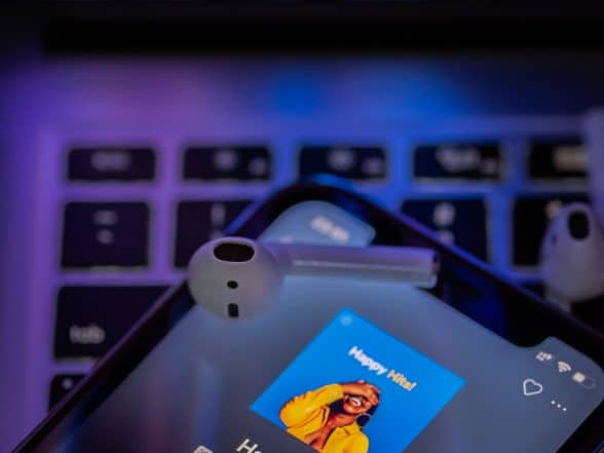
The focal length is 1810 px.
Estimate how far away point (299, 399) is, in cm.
29.0
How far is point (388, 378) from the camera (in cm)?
29.0
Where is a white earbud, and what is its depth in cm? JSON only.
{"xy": [269, 263], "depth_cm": 28.9}
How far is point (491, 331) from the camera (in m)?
0.29
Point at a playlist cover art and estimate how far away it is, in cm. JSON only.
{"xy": [356, 395], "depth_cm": 29.0}
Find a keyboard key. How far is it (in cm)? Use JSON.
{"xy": [98, 316], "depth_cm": 29.9}
